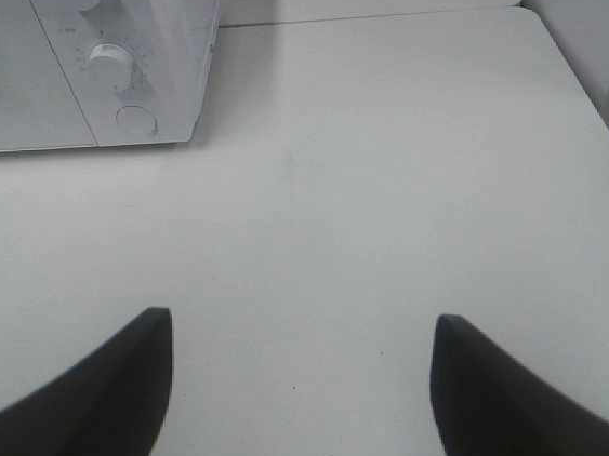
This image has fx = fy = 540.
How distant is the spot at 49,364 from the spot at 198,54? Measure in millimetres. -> 333 millimetres
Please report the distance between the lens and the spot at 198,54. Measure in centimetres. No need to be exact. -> 56 centimetres
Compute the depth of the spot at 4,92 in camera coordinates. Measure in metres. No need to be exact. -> 0.49 metres
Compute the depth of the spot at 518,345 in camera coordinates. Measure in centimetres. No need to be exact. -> 38 centimetres
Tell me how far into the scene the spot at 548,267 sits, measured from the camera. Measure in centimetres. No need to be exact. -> 42 centimetres
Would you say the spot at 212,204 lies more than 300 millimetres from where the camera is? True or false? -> true
